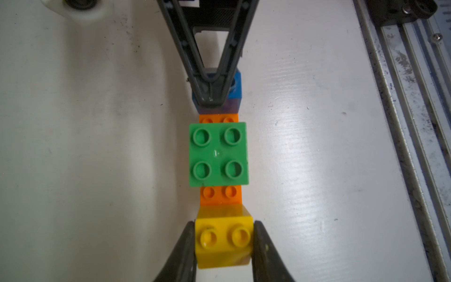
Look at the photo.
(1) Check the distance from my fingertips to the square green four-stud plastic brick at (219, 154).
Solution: 4.4 centimeters.
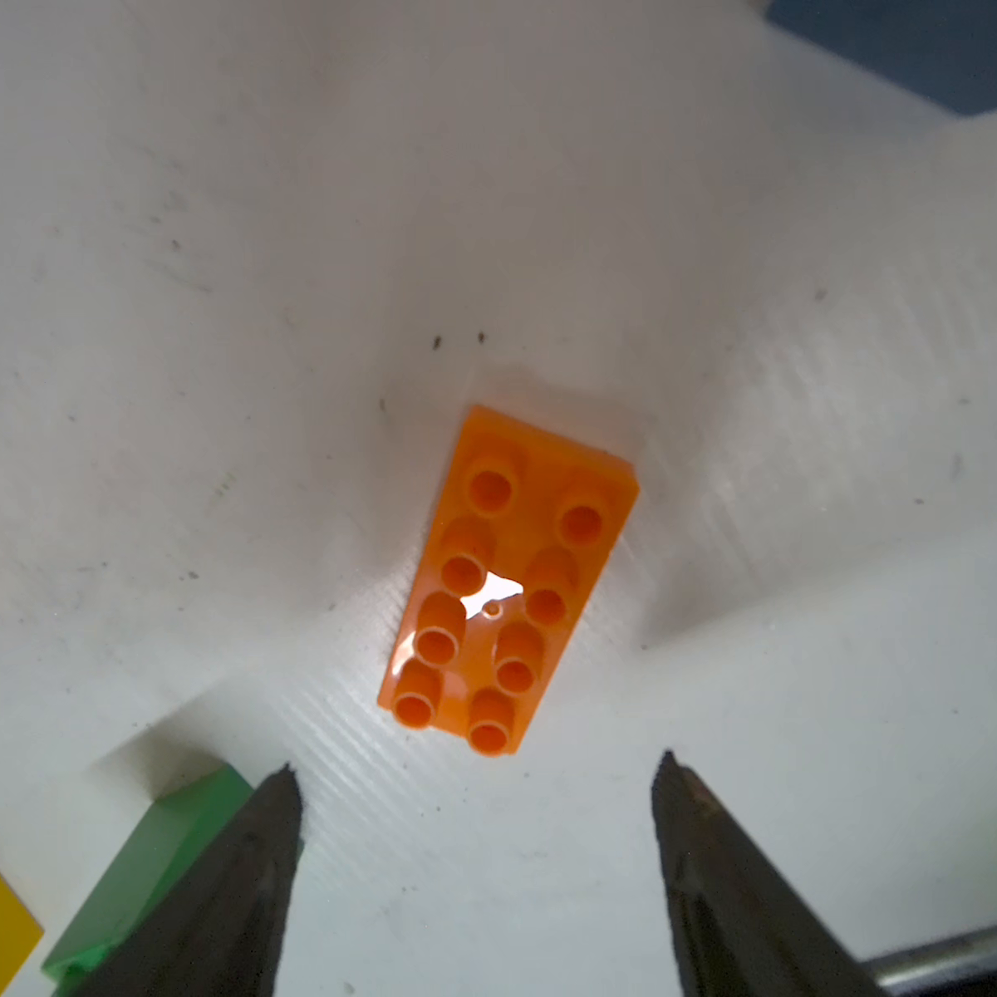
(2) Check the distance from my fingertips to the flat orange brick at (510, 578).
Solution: 3.9 centimeters.
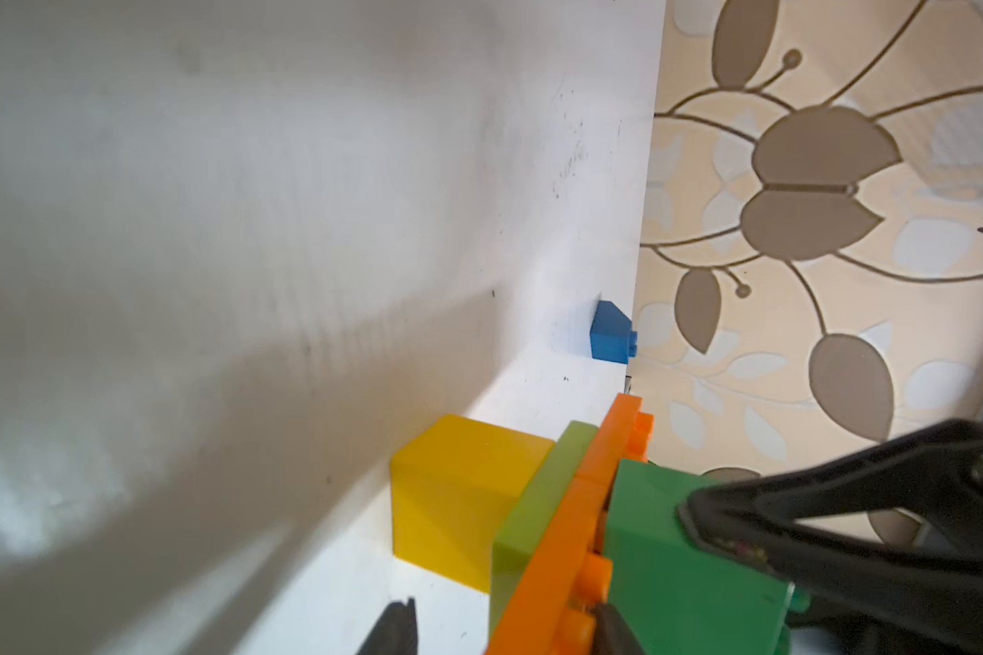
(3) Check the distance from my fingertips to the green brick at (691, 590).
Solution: 4.2 centimeters.
